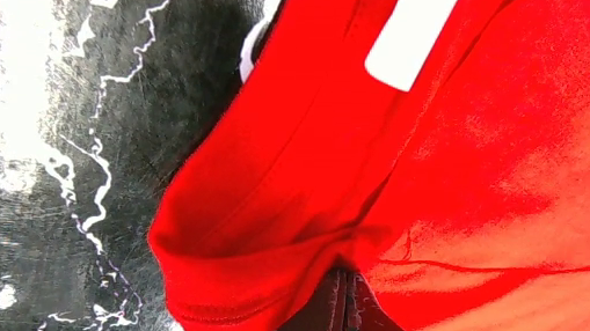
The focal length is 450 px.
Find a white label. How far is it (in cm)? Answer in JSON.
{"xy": [413, 24], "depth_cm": 10.9}
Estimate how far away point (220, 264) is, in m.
0.124
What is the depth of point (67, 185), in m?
0.110
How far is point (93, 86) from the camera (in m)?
0.100
